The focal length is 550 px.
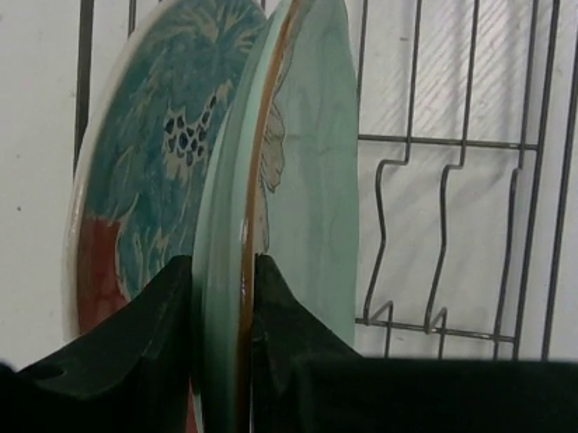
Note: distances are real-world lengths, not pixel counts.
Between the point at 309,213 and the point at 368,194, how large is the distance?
0.499ft

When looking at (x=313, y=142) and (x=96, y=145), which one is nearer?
(x=96, y=145)

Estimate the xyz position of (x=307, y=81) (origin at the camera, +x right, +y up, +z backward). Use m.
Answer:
(0.006, 0.044, -0.178)

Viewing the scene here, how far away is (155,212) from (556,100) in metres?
0.242

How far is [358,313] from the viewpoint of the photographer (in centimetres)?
34.0

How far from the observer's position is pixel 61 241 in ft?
1.226

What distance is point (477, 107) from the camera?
32.7cm

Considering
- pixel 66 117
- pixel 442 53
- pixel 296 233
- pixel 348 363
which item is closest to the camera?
pixel 348 363

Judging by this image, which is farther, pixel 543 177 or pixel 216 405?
pixel 543 177

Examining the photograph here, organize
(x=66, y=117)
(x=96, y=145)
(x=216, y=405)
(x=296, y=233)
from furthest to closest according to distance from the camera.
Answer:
(x=66, y=117) → (x=296, y=233) → (x=96, y=145) → (x=216, y=405)

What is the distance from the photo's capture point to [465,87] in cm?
32.7

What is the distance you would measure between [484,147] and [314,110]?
6.84 inches

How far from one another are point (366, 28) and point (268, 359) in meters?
0.289

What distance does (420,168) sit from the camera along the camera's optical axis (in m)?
0.330

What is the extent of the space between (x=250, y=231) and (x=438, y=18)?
0.271 m

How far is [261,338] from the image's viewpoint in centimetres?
8.9

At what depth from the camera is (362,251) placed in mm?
336

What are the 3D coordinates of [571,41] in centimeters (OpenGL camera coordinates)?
(15.9, 9.9, -32.0)

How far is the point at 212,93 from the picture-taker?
0.239 meters

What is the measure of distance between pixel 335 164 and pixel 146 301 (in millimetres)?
115

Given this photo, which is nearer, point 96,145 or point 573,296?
point 96,145

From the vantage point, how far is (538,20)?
1.052 ft

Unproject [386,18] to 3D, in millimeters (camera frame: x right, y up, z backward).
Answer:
(57, 117, -329)
